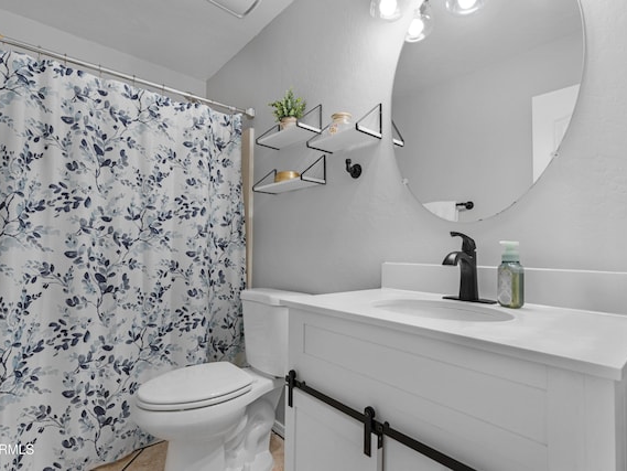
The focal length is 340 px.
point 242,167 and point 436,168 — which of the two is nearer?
point 436,168

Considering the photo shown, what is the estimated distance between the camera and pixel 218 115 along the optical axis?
1.99m

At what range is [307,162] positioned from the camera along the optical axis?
1740 millimetres

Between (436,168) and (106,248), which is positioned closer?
(436,168)

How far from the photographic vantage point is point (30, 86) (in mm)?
1429

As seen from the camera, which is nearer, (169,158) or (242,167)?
(169,158)

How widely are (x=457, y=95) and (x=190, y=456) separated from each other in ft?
5.53

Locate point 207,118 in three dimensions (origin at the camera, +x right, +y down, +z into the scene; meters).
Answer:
(-0.61, -0.68, 1.93)

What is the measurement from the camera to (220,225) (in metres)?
1.98

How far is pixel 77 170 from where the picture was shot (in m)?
1.54

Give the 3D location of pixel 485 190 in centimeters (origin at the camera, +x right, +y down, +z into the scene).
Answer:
(54, -14, 107)

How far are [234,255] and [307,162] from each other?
736mm

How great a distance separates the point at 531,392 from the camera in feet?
1.71

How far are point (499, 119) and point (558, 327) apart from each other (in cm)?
66

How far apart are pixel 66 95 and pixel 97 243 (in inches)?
27.1

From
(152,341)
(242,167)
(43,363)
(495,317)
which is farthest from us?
(242,167)

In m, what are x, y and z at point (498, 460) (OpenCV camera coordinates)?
(0.30, 0.37, 0.56)

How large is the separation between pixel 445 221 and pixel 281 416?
56.6 inches

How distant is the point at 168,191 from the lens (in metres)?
1.79

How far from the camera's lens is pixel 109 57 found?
225 cm

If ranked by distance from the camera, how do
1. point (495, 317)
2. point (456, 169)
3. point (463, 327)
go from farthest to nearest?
point (456, 169)
point (495, 317)
point (463, 327)

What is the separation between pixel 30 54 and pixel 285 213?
1.83m

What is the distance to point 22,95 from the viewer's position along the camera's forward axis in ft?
4.60
